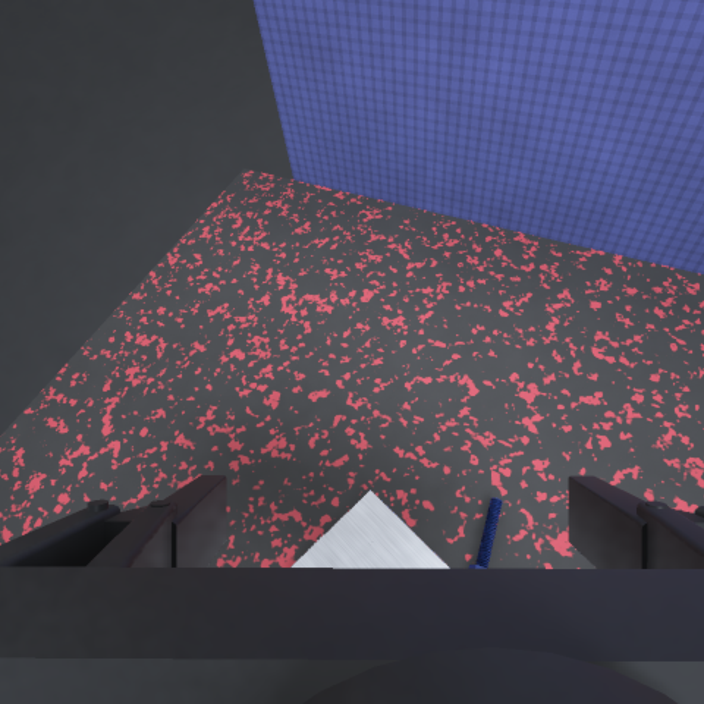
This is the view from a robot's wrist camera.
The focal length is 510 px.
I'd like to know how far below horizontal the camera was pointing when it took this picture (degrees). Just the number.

54

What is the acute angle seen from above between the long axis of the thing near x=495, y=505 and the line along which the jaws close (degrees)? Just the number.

70

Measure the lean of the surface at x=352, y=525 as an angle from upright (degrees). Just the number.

90

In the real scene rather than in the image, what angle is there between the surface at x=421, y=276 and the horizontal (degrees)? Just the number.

0

